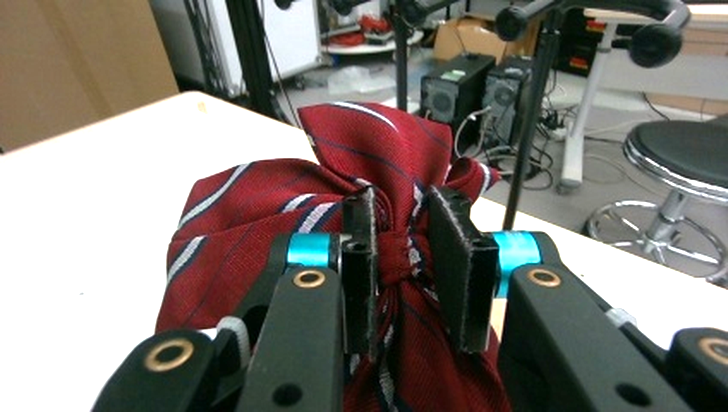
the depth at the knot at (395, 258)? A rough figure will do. The knot at (395, 258) sits about 10 centimeters away.
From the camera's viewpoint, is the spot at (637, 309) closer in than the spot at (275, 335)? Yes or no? No
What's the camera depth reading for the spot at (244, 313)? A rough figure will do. Approximately 7 centimeters.
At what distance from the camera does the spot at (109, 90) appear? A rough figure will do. Depth: 167 centimeters.
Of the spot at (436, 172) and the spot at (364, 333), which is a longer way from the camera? The spot at (436, 172) lies farther out.
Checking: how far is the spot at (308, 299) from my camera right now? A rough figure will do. That's 6 centimeters.
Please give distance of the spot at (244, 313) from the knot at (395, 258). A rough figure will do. Around 5 centimeters, point to point.
